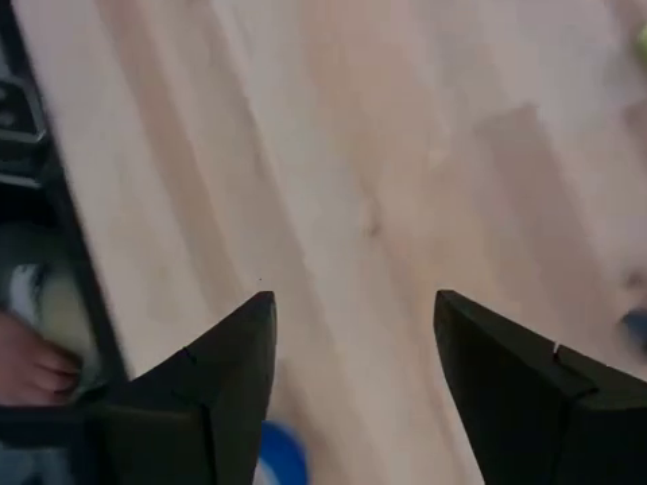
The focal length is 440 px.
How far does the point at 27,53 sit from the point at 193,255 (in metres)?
0.19

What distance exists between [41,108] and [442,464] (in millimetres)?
326

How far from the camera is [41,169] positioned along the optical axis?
28.9 cm

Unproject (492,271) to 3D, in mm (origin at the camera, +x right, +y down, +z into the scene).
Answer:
(81, 14, 211)

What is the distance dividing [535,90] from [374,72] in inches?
3.07

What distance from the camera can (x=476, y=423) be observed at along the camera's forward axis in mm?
86

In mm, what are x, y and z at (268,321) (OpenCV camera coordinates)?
(-11, 16, 90)

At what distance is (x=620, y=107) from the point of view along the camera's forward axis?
0.627 ft

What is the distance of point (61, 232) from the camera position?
0.29m

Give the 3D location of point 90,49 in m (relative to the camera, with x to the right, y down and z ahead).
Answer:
(-0.150, -0.125, 0.279)

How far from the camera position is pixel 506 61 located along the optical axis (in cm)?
20.5

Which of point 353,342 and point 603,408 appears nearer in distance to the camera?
point 603,408

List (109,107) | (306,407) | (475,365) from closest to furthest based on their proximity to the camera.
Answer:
(475,365), (306,407), (109,107)

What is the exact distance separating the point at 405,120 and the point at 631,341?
145 millimetres

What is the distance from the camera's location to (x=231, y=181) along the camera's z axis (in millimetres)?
252

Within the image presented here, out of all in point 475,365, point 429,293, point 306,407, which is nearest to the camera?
point 475,365

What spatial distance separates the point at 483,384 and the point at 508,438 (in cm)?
1.1

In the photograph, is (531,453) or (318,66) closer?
(531,453)

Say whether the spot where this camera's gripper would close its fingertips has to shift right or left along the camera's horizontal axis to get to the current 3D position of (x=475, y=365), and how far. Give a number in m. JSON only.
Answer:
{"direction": "right", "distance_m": 0.019}

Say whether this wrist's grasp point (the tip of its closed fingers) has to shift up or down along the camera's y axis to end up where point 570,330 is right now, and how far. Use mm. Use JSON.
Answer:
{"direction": "down", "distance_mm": 23}

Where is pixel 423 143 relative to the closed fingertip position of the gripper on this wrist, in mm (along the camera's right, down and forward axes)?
(39, -67, 109)

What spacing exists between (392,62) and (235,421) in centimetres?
20.0

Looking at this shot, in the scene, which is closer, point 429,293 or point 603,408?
point 603,408

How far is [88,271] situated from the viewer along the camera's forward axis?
288 millimetres

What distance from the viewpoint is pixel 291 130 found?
240mm

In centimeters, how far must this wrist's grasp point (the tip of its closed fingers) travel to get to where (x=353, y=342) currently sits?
12.9

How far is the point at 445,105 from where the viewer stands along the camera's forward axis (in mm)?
214
